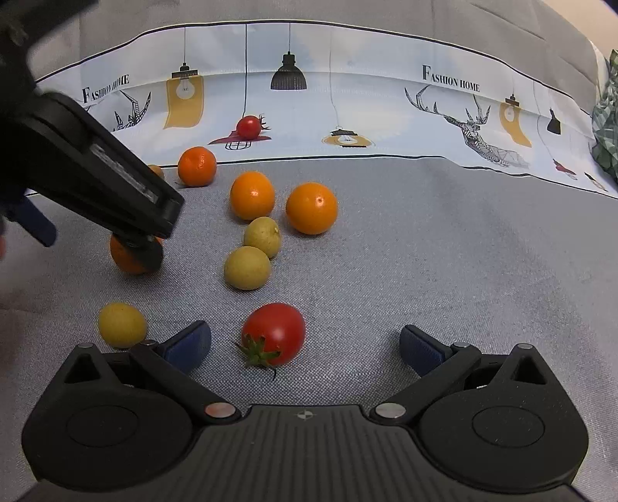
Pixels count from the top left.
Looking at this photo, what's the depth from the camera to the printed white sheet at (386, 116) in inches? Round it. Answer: 16
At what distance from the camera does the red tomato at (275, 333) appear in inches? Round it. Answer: 5
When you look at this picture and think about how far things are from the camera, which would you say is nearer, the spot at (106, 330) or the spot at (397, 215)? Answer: spot at (106, 330)
